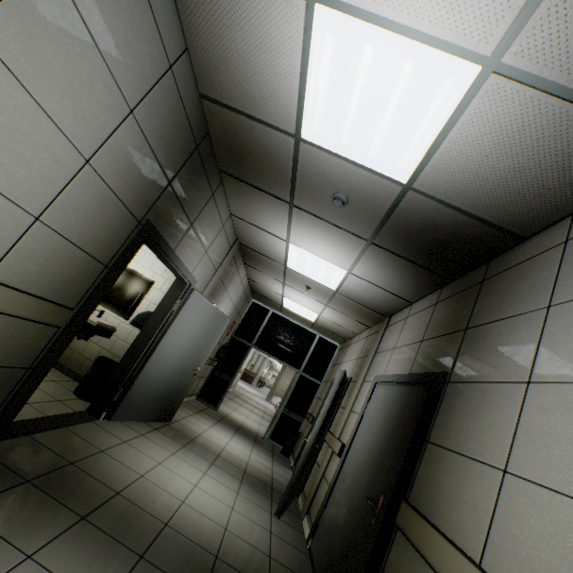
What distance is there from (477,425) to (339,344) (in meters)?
7.18

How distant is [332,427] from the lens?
5189 millimetres

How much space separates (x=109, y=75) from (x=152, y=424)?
4.58 meters

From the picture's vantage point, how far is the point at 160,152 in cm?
260

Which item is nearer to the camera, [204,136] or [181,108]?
[181,108]

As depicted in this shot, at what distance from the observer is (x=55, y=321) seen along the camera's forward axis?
7.62ft

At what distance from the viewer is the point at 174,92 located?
7.94ft

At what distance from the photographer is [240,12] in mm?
1888

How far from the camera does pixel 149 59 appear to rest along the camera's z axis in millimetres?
2075

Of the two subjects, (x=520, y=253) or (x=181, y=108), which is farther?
(x=181, y=108)

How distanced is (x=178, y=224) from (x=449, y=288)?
3102 millimetres

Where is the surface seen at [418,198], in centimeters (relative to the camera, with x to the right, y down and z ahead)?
(109, -73, 252)

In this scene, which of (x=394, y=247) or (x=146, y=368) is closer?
(x=394, y=247)

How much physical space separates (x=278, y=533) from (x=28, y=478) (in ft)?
8.66

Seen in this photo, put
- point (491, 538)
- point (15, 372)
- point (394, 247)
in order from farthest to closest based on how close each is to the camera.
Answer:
point (394, 247)
point (15, 372)
point (491, 538)

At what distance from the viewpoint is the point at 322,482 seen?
4.24m

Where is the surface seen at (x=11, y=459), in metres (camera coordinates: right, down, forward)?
(-2.13, 1.34, 2.31)

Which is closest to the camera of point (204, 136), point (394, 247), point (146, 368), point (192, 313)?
point (204, 136)

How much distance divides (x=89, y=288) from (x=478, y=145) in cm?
309

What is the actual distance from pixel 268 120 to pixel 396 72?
1132mm

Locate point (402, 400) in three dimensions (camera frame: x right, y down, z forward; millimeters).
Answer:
(1168, 1152, 3053)

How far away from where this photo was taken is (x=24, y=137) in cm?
159

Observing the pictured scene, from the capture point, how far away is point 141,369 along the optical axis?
408 centimetres
